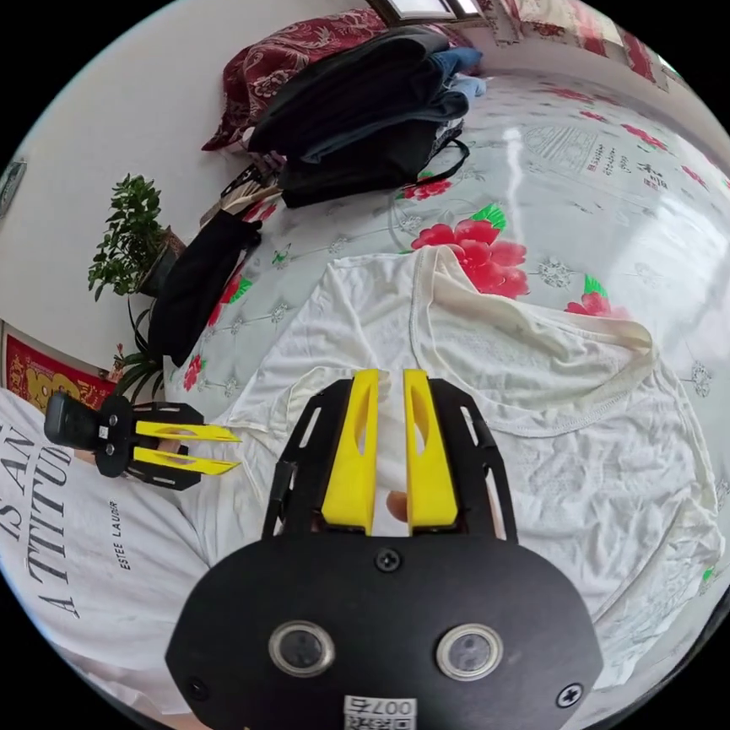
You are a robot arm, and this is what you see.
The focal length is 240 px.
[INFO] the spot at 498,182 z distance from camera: 26.3 cm
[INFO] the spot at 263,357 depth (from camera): 34.1 cm
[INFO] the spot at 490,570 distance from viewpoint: 3.6 cm
